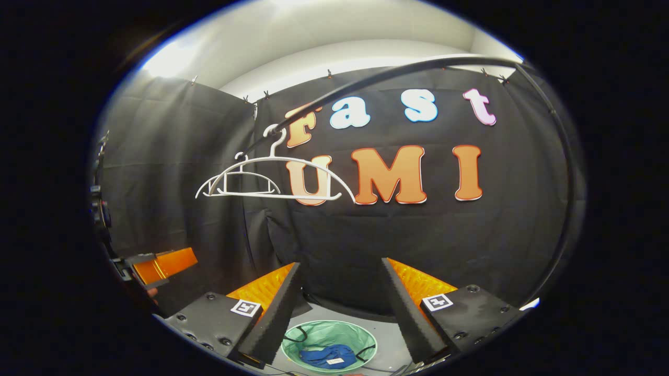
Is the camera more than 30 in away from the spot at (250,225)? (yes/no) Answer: Yes.
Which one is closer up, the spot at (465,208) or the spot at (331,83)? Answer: spot at (465,208)
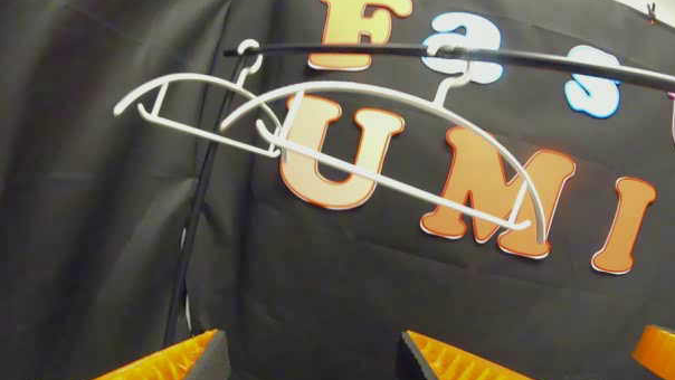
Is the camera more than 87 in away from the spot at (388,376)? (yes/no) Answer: No.
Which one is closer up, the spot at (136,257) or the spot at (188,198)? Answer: spot at (136,257)
